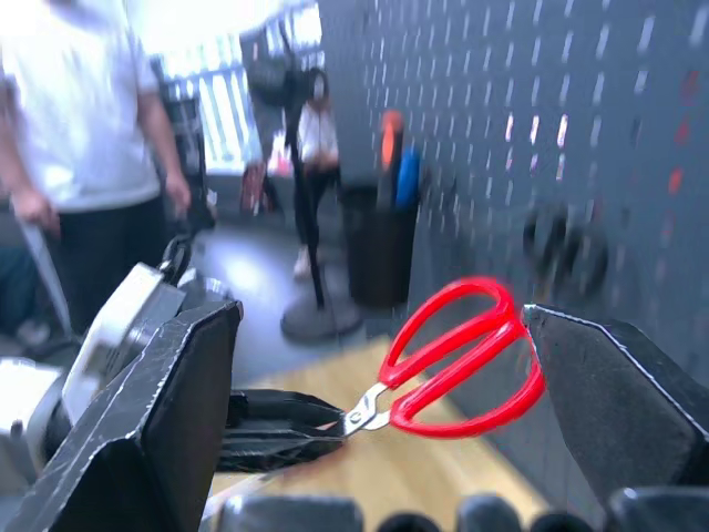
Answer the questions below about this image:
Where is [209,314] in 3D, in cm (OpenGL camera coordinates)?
(-2.8, -1.0, -8.9)

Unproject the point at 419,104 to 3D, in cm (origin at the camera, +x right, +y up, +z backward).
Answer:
(6.6, 15.1, -40.6)

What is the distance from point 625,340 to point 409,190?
1.063 feet

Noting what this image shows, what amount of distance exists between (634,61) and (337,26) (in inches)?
14.72

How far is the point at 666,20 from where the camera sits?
20.5cm

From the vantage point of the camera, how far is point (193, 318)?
86 millimetres

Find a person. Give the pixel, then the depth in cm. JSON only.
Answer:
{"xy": [84, 167], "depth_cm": 114.3}

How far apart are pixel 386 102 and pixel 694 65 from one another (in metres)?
0.298

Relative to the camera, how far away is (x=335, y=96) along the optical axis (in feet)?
1.884

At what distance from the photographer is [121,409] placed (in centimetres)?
6.3

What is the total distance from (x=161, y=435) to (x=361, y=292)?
35.5 cm

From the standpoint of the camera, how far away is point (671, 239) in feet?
0.750

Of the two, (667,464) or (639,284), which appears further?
(639,284)

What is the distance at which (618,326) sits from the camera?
0.262 feet

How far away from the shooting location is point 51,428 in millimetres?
229

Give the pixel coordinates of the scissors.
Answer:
(460, 355)

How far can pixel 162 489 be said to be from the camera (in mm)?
63

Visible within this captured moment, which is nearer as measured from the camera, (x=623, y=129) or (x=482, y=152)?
(x=623, y=129)

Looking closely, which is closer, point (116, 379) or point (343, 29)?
point (116, 379)
